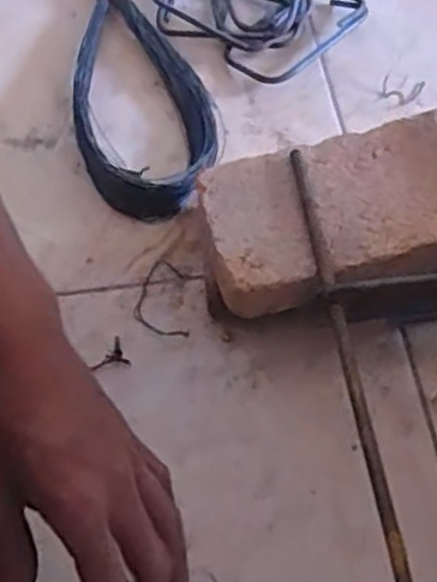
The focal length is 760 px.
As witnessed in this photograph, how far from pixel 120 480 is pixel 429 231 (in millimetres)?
260

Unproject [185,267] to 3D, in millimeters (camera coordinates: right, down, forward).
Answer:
(-26, -21, 594)

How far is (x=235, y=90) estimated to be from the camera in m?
0.68

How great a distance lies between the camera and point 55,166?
2.121 ft

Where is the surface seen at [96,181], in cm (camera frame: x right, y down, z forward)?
(-10.2, -9.2, 61.9)

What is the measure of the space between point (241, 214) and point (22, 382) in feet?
0.71

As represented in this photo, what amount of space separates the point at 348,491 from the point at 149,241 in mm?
233

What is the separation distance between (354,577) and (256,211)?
0.23 m

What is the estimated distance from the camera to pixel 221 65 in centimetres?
69.3

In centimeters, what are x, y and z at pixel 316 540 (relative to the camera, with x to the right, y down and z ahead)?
(6.0, 15.0, 51.0)

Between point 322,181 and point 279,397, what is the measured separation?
0.15 metres

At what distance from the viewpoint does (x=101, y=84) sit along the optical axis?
68.2cm

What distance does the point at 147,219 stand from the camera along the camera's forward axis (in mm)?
616

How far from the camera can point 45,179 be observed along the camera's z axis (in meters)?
0.64

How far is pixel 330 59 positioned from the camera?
69.4 centimetres

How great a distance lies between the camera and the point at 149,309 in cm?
58.1

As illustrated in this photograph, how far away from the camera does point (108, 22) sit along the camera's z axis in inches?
27.88

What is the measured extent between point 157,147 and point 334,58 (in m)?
0.19
